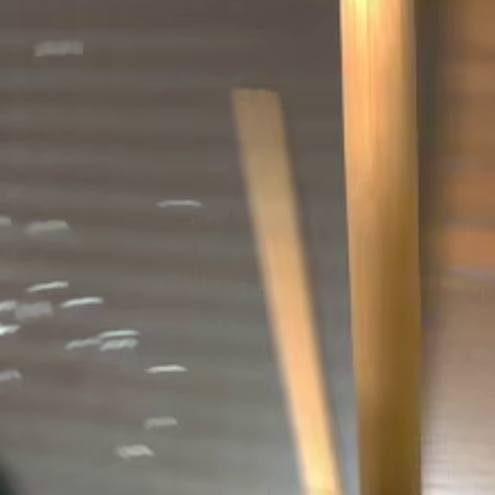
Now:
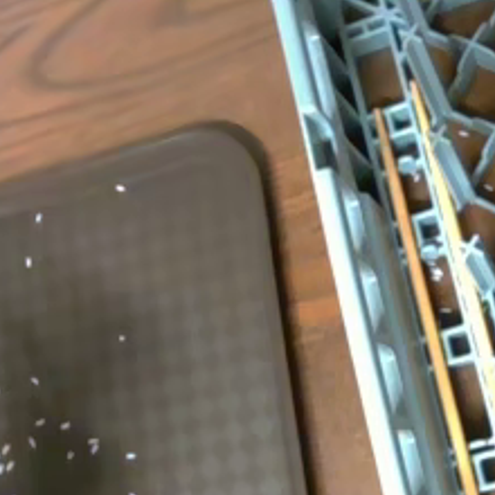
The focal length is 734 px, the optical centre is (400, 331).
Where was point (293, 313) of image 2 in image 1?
[442, 241]
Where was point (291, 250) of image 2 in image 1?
[461, 147]
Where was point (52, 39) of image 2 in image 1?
out of view
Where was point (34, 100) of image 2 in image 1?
out of view
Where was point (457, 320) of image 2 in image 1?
out of view
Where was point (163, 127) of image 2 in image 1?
out of view
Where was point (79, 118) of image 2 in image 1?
out of view
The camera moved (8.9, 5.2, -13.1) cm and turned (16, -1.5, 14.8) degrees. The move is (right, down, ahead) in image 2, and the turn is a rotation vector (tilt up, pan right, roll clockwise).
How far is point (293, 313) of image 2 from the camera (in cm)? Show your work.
Match in image 1: (442, 241)
Lens distortion: small
Without the rotation = (442, 241) rotated by (-16, 1.5, -14.8) degrees = (463, 435)
Disparity in x = 463 - 293 = 170 px
Pixels from centre = 463 - 400 = 63 px
Depth = (focal length * move right - pixels from centre * move ahead) / disparity = (734 * 8.9 - 63 * (-13.1)) / 170 = (6532.6 - (-825.3)) / 170 = 7357.9 / 170 = 43.3 cm
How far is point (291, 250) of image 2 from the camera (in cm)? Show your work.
Match in image 1: (461, 147)
Lens distortion: small
Without the rotation = (461, 147) rotated by (-16, 1.5, -14.8) degrees = (456, 342)
Disparity in x = 456 - 291 = 165 px
Pixels from centre = 456 - 400 = 56 px
Depth = (focal length * move right - pixels from centre * move ahead) / disparity = (734 * 8.9 - 56 * (-13.1)) / 165 = (6532.6 - (-733.6)) / 165 = 7266.2 / 165 = 44.0 cm
